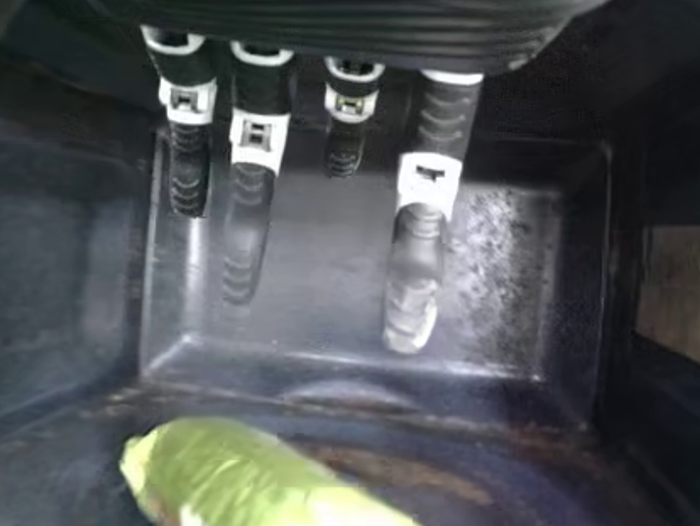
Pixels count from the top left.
how far away is point (678, 325) from the camera in this shot
Use a full sentence.
By my estimate, point (678, 325) is 260 mm from the camera.
Report the point-to-point distance between point (234, 467) and point (367, 513). Use a full sentence.
The straight-line distance between point (234, 467) and point (367, 513) is 49 mm.
Depth estimate for point (129, 132), please. Use a full sentence.
Point (129, 132) appears at a camera distance of 374 mm.
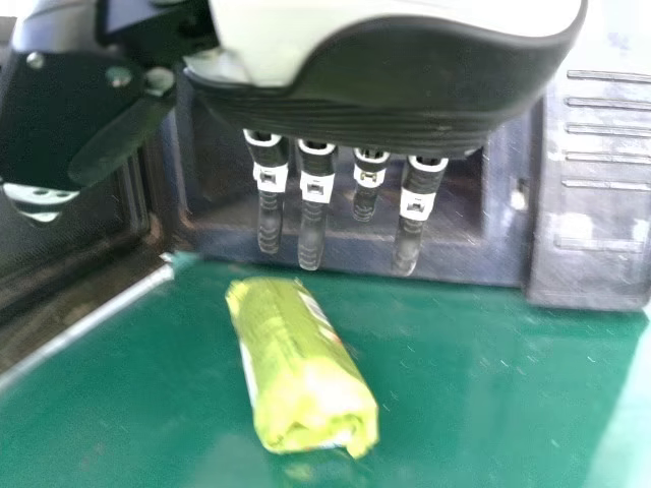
how far away is point (99, 241) from the camera in this shot
Use a full sentence.
By my estimate, point (99, 241) is 283 mm from the camera.
Report the point-to-point distance between point (388, 227) and point (227, 263). Use a full sentence.
The straight-line distance between point (388, 227) and point (227, 263) is 175 mm.
Depth estimate for point (610, 366), please. Use a full sentence.
Point (610, 366) appears at a camera distance of 186 mm.
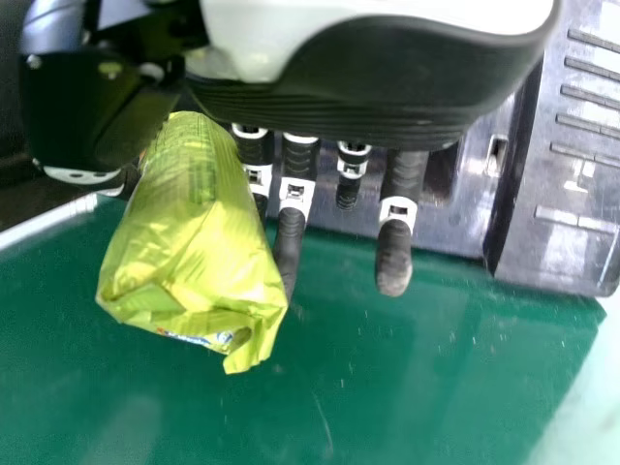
how far away is point (377, 356) from the camera in this shot
Use a full sentence.
By my estimate, point (377, 356) is 159 mm from the camera.
Report the point-to-point distance between point (252, 422) and point (377, 356). Use a full sentence.
The straight-line distance between point (252, 422) and point (377, 356) is 68 mm.
Depth estimate for point (252, 422), please. Use a full sentence.
Point (252, 422) appears at a camera distance of 115 mm.
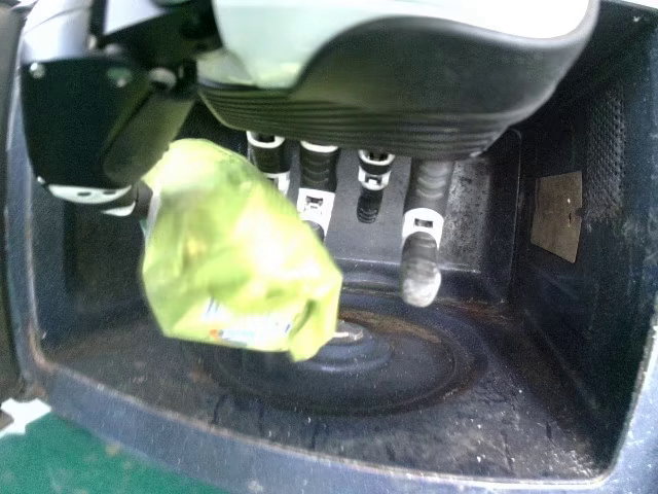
how far away is the oven floor at (514, 412) from the camera in this shot
Use a full sentence.
By my estimate, the oven floor at (514, 412) is 172 mm from the camera.
Report the point-to-point distance between the oven floor at (514, 412) and point (484, 432). Use a full sentence.
The straight-line distance between the oven floor at (514, 412) and point (484, 432) is 28 mm.
Depth estimate for point (596, 169), please. Use a full sentence.
Point (596, 169) appears at a camera distance of 174 mm.
